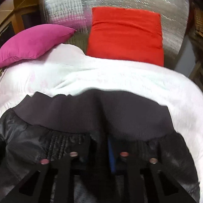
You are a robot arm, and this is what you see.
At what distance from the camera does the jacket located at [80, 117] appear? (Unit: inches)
5.5
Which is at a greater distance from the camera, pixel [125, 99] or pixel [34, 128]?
pixel [125, 99]
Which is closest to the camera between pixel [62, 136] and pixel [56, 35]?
pixel [62, 136]
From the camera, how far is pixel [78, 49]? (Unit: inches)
14.7
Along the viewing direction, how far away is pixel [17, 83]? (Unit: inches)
11.0
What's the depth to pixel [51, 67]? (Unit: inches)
10.7
